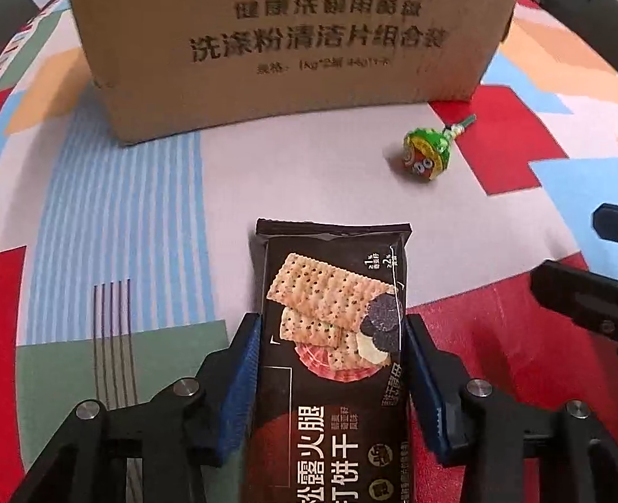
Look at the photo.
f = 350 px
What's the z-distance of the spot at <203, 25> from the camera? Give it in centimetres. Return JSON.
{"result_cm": 12.3}
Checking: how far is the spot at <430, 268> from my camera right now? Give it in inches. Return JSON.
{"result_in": 5.7}
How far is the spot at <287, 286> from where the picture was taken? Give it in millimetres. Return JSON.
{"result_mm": 122}
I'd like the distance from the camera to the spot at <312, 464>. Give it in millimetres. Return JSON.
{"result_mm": 92}
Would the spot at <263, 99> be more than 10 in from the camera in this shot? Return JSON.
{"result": false}
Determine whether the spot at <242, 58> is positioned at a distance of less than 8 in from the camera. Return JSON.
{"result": true}
